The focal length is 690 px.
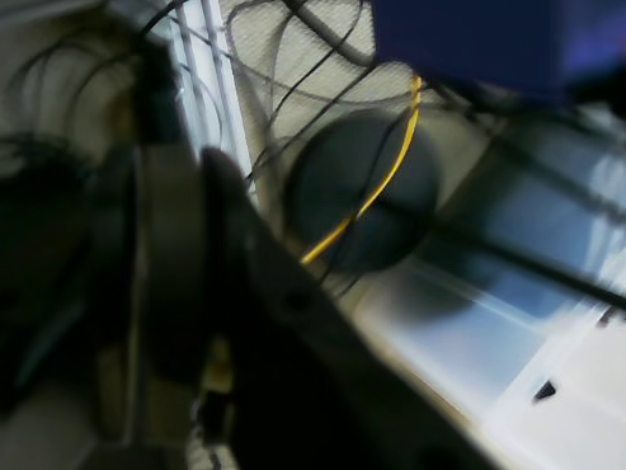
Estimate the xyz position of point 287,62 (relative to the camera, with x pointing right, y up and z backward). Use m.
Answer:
(-0.016, 0.098, -0.399)

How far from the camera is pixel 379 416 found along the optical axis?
0.07 meters

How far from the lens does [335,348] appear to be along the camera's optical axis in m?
0.08

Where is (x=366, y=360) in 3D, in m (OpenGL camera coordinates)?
(0.005, -0.014, -0.079)

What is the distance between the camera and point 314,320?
0.08 m

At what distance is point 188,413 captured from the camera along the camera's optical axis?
3.98 inches

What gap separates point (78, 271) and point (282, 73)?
32.6 centimetres

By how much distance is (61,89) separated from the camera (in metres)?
0.34

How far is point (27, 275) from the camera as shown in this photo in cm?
8.7

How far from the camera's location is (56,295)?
0.08 metres

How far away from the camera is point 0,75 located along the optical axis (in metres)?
0.33

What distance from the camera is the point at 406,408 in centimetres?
7.3

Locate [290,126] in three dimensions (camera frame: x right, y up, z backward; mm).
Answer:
(-15, 63, -410)

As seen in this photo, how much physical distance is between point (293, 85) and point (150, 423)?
324mm
